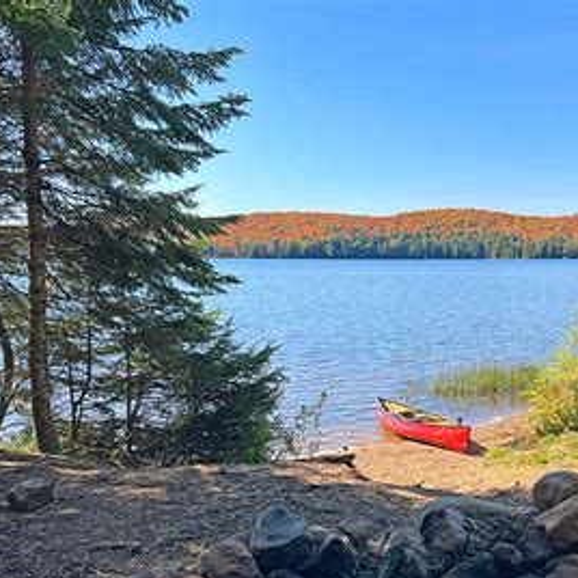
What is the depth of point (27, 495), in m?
4.570
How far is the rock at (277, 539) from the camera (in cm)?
304.5
